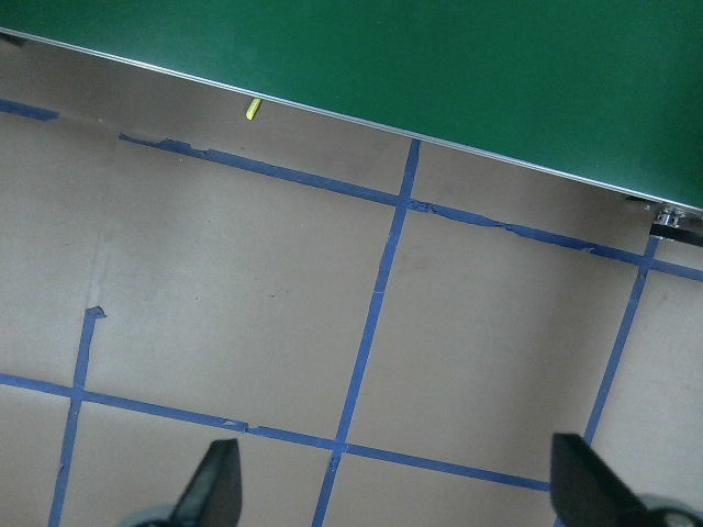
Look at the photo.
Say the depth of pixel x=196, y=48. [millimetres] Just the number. 363
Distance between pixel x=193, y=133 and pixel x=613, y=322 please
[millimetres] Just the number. 426
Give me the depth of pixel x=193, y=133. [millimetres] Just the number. 440
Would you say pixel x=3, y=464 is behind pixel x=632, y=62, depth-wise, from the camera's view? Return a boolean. true
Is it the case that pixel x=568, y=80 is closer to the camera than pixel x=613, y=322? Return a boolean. true
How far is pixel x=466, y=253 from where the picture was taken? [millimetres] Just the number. 470
